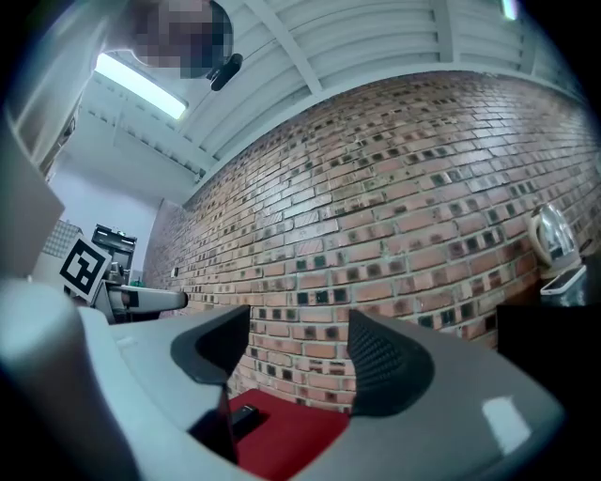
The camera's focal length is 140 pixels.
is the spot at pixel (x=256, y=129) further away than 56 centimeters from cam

Yes.

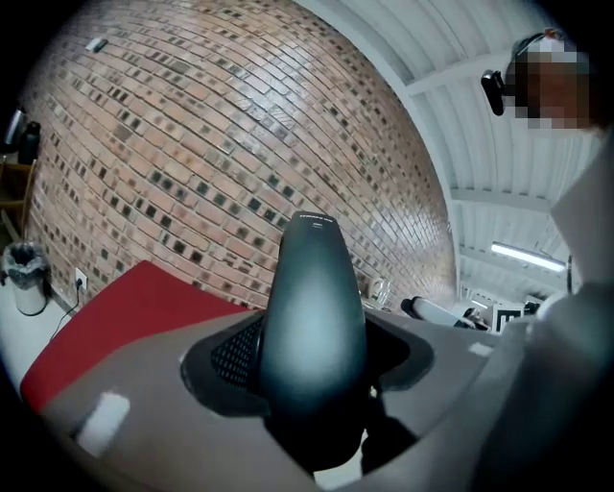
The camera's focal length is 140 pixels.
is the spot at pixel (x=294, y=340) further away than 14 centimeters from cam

No.

